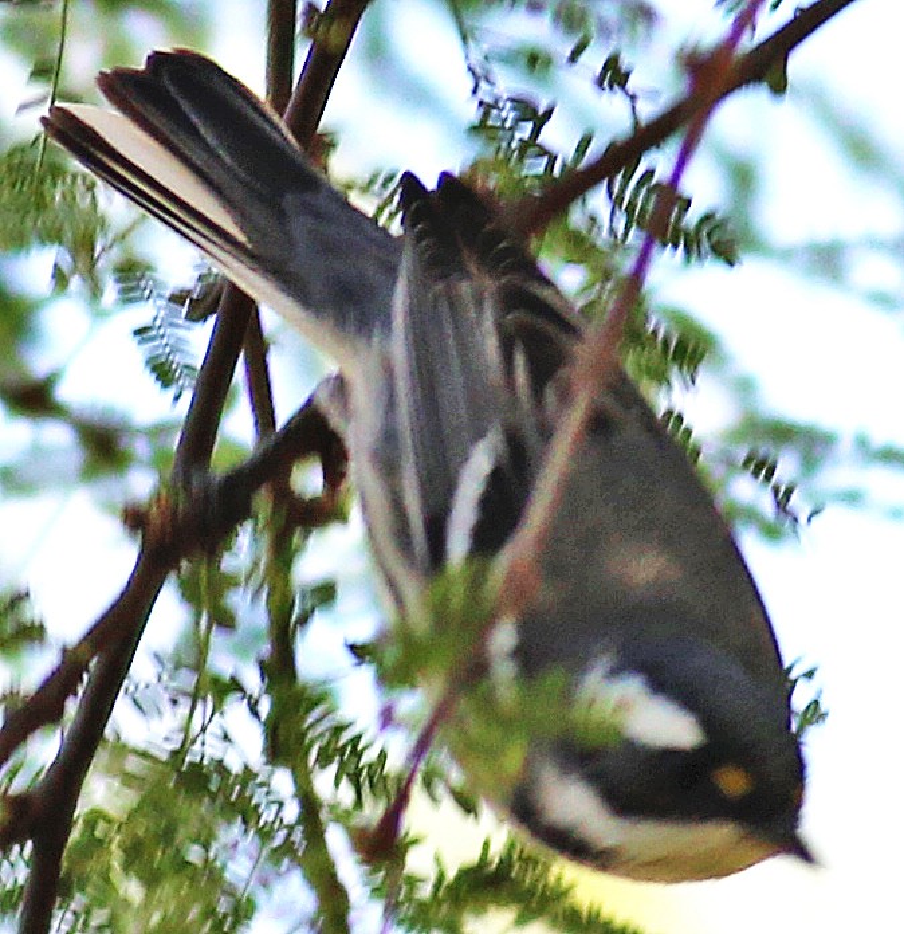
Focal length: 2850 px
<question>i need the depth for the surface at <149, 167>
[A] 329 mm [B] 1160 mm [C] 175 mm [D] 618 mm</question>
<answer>A</answer>
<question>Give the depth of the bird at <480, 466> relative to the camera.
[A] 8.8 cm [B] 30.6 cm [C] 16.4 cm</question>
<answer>B</answer>
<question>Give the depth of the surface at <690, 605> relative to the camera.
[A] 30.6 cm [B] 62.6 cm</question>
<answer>A</answer>
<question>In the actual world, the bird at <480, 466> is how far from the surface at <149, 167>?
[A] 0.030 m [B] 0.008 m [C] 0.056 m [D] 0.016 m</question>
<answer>C</answer>
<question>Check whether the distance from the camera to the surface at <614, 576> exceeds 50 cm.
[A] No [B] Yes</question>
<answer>A</answer>
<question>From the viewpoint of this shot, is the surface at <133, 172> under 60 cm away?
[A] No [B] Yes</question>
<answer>B</answer>
